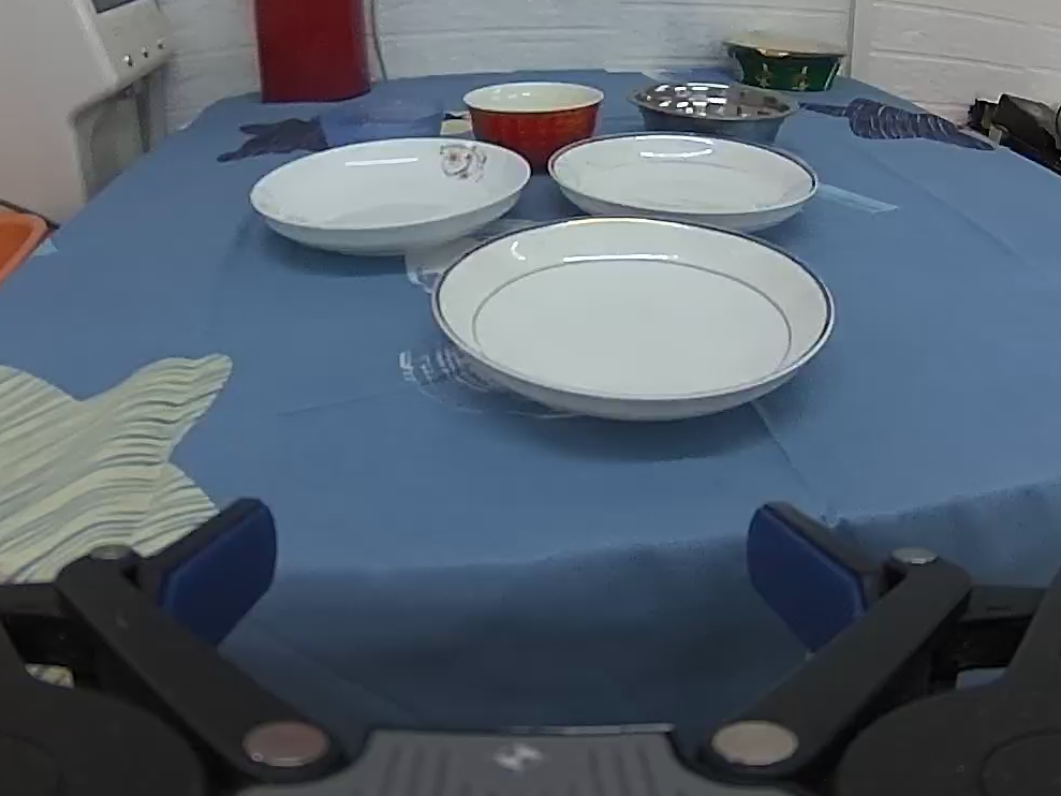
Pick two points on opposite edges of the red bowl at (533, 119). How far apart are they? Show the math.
Physical span ~ 9.4 cm
Opposite edges: (471, 126), (595, 126)
Span in the image = 595 - 471 = 124 px
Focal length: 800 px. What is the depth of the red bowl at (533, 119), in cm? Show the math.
Distance = focal length * physical span / span in the image = 800 * 9.4 / 124 = 60.6 cm
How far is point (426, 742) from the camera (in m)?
0.060
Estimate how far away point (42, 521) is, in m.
0.249
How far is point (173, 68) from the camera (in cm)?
97.3
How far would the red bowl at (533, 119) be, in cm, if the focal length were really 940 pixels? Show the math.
Distance = focal length * physical span / span in the image = 940 * 9.4 / 124 = 71.3 cm
